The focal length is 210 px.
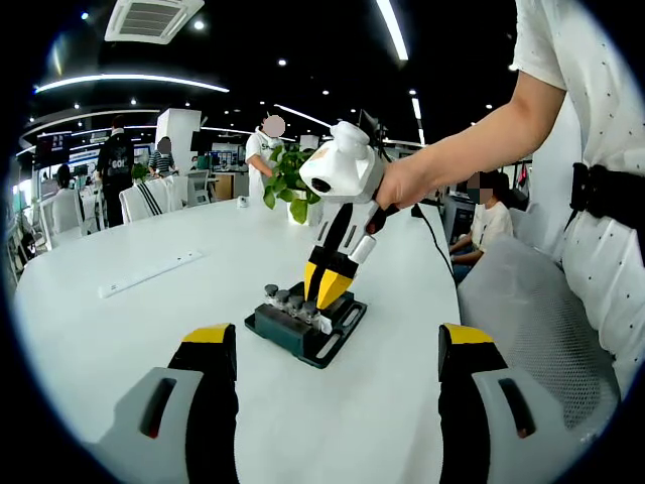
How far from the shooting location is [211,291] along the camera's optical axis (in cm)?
36.3

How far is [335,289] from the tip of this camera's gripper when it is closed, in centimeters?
10.4

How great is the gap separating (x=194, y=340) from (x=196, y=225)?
2.785 feet

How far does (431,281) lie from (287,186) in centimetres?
54.1

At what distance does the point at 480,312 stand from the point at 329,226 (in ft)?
1.029

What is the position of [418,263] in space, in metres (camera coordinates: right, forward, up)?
(0.292, 0.598, -0.093)

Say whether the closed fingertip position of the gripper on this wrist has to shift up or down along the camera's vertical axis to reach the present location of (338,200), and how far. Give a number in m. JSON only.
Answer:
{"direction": "up", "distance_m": 0.095}

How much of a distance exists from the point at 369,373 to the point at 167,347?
28.3 cm

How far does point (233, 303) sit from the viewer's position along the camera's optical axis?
0.345m

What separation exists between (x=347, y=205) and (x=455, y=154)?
0.147 metres

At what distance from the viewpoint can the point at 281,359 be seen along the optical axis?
9.38 inches

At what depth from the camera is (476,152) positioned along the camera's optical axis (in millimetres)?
188

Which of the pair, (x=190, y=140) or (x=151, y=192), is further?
(x=190, y=140)

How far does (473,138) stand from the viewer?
187mm

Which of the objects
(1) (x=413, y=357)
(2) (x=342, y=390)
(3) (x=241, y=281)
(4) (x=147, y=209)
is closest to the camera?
(2) (x=342, y=390)

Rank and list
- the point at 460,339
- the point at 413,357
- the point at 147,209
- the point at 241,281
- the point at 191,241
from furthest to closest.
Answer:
the point at 147,209 → the point at 191,241 → the point at 241,281 → the point at 413,357 → the point at 460,339

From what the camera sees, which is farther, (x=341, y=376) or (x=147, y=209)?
(x=147, y=209)

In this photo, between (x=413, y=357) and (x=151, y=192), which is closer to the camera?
(x=413, y=357)

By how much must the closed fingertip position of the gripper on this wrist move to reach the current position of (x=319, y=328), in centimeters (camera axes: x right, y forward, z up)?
(-0.9, 13.0, -6.1)

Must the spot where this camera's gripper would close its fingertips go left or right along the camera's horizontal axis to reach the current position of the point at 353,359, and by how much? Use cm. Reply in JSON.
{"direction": "right", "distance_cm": 3.7}

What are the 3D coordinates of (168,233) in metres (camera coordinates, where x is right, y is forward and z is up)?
(-0.580, 0.633, 0.000)

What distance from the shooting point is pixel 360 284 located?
1.503ft

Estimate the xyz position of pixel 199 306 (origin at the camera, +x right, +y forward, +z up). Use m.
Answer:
(-0.224, 0.314, -0.131)

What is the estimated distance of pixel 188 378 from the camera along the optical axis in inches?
2.01

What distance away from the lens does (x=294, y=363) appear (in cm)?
23.5

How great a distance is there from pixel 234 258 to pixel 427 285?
50.4cm

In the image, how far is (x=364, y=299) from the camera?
1.316 feet
